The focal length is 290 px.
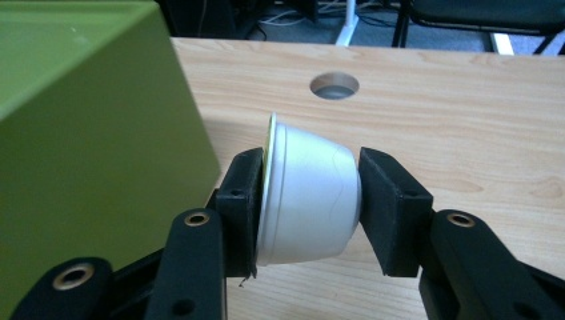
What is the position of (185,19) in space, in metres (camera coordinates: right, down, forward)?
(-0.423, -0.618, 1.268)

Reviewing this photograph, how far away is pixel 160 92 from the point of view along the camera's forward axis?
0.492 feet

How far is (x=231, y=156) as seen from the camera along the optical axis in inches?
9.58

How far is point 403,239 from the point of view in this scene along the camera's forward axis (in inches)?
2.93

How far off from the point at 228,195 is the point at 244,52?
32.8 cm

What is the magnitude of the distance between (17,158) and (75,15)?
102 millimetres

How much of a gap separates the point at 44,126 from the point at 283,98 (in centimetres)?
21.7

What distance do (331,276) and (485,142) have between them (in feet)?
0.539

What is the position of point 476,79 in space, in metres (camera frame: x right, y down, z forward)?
(0.189, -0.078, 0.279)

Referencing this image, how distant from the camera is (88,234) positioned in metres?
0.119

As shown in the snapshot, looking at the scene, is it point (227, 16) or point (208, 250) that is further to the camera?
point (227, 16)

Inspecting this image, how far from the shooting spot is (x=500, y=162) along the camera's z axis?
21.1 centimetres

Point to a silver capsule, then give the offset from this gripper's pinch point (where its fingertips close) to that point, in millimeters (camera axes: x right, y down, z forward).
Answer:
(309,194), offset (-1, 3, -27)

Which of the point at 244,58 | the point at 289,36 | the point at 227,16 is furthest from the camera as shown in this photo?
the point at 289,36

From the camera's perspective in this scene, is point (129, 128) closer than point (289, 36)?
Yes

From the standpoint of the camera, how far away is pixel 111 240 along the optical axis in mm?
131

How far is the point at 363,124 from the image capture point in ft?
0.831

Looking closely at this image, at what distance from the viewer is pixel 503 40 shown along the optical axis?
138.0 centimetres
